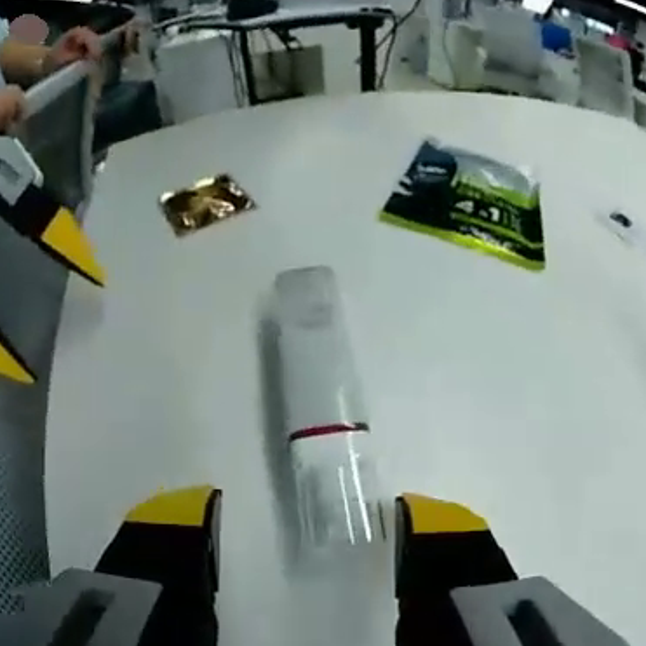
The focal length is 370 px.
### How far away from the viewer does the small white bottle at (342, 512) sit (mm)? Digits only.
102

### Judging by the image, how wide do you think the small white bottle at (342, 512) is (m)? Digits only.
0.027

